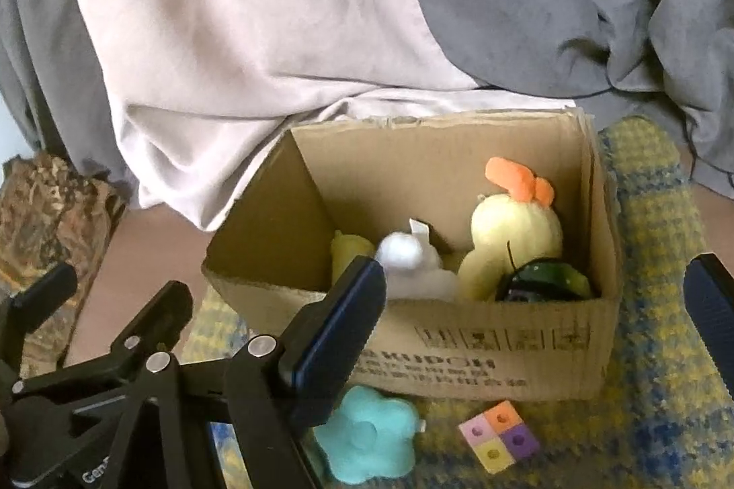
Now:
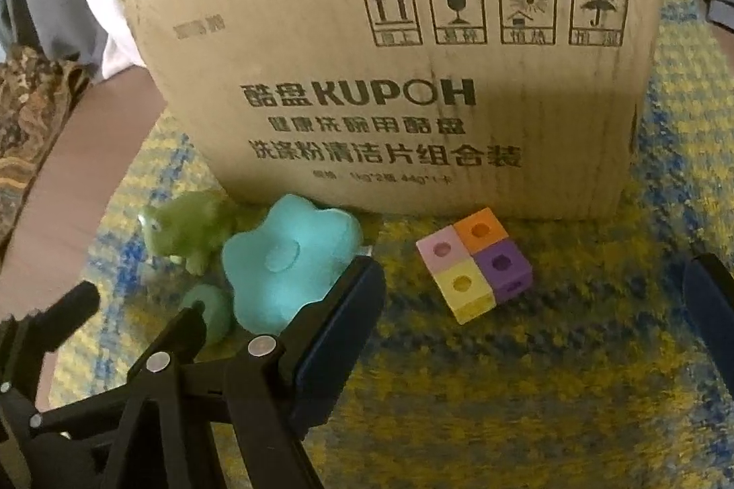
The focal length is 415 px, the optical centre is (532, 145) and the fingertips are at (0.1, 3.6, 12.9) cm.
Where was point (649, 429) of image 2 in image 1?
out of view
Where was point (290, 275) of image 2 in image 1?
[372, 450]
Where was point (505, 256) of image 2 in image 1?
[520, 435]
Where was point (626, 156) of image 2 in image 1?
[602, 364]
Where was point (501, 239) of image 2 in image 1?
[517, 424]
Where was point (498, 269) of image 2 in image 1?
[516, 443]
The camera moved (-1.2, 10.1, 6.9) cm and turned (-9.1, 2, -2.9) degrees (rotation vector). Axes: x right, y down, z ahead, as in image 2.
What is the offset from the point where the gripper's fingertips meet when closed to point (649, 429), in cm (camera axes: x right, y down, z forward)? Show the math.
Match in image 1: out of view, so can't triangulate
Depth ≈ 13.5 cm
Right of the camera ≈ 4.8 cm
Down from the camera ≈ 11.6 cm
Offset = (right, down, depth) - fingertips = (4.8, 11.6, 13.5) - (0.1, 3.6, 12.9) = (4.7, 8.0, 0.6) cm
Between the fingers? no
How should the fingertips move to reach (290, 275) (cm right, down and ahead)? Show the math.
Match in image 1: (372, 450)
Lens distortion: too large to triangulate
Depth ≈ 15.8 cm
Right of the camera ≈ -11.0 cm
Down from the camera ≈ 5.9 cm
Offset = (right, down, depth) - fingertips = (-11.0, 5.9, 15.8) - (0.1, 3.6, 12.9) = (-11.1, 2.3, 2.9) cm
Between the fingers? no
